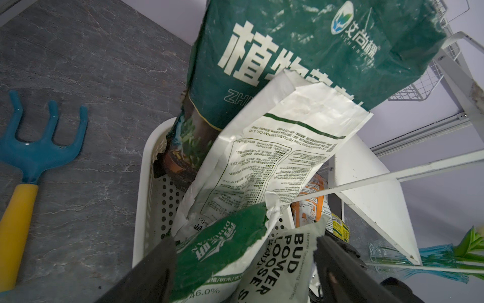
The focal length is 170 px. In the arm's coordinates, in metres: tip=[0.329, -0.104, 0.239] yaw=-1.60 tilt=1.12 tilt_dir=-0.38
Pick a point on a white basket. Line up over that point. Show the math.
White basket: pixel (146, 184)
Where the gripper would land: (159, 253)
Error right in the picture ~ -0.047 m
Error up in the picture ~ 0.067 m
Picture right, in the arm's axes = (cos(yaw), sin(yaw)) = (cos(-1.60), sin(-1.60)) = (-0.029, -1.000)
Picture up, in the arm's axes = (-sin(yaw), cos(yaw)) = (1.000, -0.029)
Move = error right * picture right + error up * picture up = -0.047 * (-0.029, -1.000) + 0.067 * (1.000, -0.029) = (0.068, 0.045) m
New position = tip + move = (0.329, -0.104) + (0.068, 0.045) = (0.397, -0.059) m
Length of the move = sqrt(0.068**2 + 0.045**2) = 0.082 m
Lined up already (within 0.02 m)? 0.082 >= 0.02, so no
